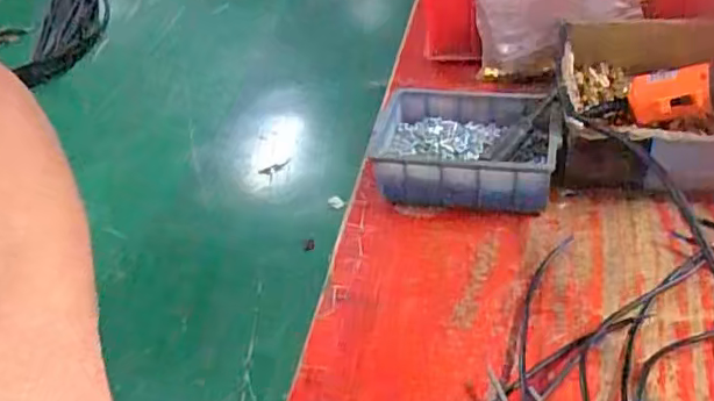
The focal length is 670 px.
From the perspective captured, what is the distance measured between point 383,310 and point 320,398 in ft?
0.25

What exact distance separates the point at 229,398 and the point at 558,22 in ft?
3.34

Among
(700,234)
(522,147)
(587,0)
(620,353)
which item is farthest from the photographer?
(587,0)

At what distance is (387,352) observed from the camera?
447 millimetres

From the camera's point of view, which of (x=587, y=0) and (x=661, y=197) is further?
(x=587, y=0)

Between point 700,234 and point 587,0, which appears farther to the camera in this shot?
point 587,0

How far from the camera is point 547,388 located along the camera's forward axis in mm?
405

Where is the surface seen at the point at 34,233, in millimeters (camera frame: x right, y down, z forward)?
(-129, 12, 288)

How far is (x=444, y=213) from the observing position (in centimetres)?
53.9

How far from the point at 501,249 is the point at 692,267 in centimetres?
13.5

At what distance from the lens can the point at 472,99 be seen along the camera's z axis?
1.820ft

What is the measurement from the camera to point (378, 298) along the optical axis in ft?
1.58

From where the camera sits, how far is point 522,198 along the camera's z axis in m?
0.51

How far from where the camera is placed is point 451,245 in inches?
19.78

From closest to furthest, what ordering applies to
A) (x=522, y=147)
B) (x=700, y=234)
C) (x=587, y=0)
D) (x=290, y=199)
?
(x=700, y=234) < (x=522, y=147) < (x=587, y=0) < (x=290, y=199)

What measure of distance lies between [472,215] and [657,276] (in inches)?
5.81

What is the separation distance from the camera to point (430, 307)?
1.532 ft

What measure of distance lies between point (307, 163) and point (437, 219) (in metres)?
1.45

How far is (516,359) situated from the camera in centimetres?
42.5

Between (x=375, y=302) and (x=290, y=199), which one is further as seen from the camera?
(x=290, y=199)

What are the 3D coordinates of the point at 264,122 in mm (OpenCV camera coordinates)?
(-269, -236, 2031)

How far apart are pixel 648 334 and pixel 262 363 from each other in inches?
42.66

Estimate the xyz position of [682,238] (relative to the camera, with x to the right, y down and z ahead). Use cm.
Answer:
(24.0, 2.9, 47.1)
